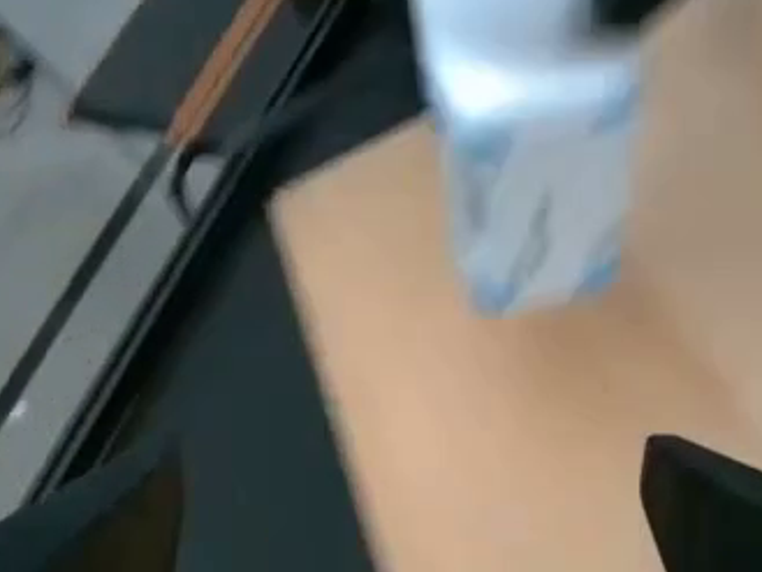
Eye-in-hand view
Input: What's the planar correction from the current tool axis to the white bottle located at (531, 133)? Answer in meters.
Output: right by 0.025 metres, then up by 0.043 metres
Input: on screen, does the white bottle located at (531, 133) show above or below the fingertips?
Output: above
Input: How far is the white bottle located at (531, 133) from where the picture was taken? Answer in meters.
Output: 0.146 metres
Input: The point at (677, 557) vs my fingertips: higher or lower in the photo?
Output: lower
